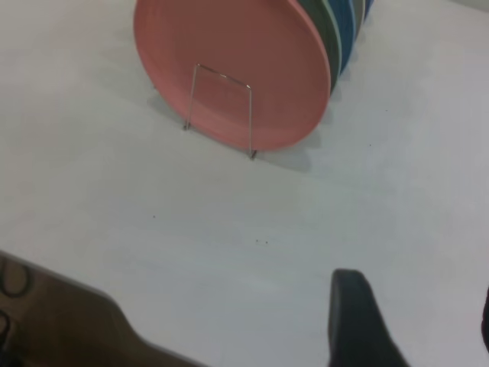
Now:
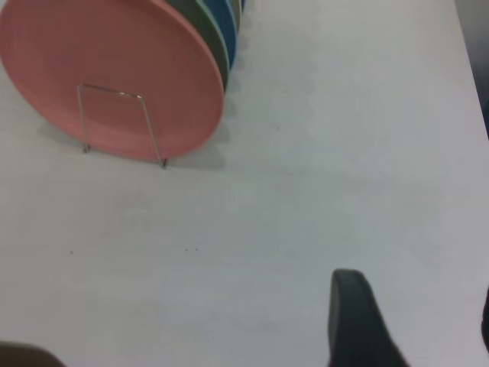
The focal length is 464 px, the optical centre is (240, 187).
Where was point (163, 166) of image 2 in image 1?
[252, 157]
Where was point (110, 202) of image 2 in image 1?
[197, 179]
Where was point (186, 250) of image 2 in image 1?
[257, 240]
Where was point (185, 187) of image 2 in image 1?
[268, 181]
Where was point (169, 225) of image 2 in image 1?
[246, 213]
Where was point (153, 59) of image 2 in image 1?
[270, 54]
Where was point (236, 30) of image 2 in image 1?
[354, 39]
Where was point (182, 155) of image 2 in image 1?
[272, 151]
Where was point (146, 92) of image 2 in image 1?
[254, 84]
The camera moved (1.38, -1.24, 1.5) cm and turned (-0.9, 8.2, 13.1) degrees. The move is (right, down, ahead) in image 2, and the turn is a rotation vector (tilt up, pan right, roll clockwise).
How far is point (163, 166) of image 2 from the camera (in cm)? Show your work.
In image 1: (252, 157)
Lens distortion: small
Without the rotation = (252, 157) rotated by (0.9, -8.2, -13.1) degrees = (178, 155)
Disparity in x = 178 − 163 = 15 px
Pixels from centre = 178 − 240 = -62 px
Depth = (focal length × move right − pixels from centre × move ahead) / disparity = (464 × 1.38 − (-62) × 1.5) / 15 = (640.32 − (-93)) / 15 = 733.32 / 15 = 48.9 cm
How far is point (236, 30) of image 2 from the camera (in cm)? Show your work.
In image 1: (354, 39)
Lens distortion: small
Without the rotation = (354, 39) rotated by (0.9, -8.2, -13.1) degrees = (250, 20)
Disparity in x = 250 − 236 = 14 px
Pixels from centre = 250 − 240 = 10 px
Depth = (focal length × move right − pixels from centre × move ahead) / disparity = (464 × 1.38 − 10 × 1.5) / 14 = (640.32 − 15) / 14 = 625.32 / 14 = 44.7 cm
